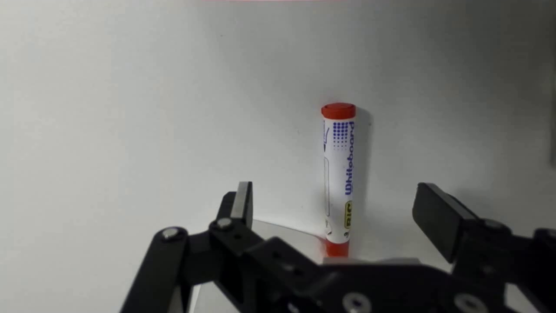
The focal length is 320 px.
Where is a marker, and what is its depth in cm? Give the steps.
Pixel: (339, 112)
Edges: (324, 179), (352, 179)
Size in pixels = 352 - 324 = 28 px
Physical size ≈ 1.9 cm
Distance = focal length * physical size / size in pixels = 320 * 1.9 / 28 = 21.7 cm
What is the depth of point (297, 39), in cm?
19.3
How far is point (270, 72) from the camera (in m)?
0.199
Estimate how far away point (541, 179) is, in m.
0.240
